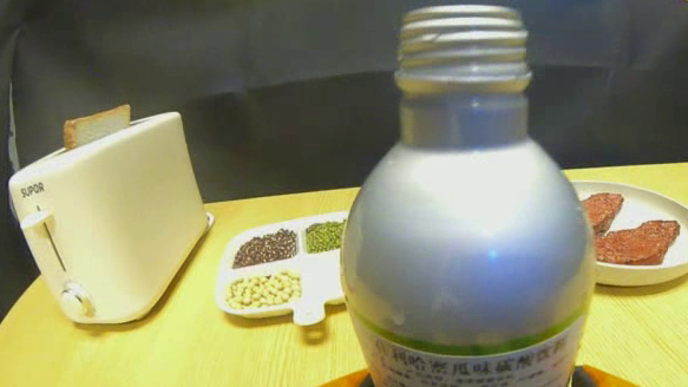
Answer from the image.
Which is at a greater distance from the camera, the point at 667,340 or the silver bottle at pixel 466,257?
the point at 667,340
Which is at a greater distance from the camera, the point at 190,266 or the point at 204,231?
the point at 204,231
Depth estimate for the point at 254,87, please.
547 mm
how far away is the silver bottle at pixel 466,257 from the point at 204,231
424 mm
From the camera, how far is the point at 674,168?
471 mm
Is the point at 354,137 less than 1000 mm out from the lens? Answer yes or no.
yes
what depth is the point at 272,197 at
541 mm
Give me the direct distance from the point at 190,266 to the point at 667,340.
428 mm
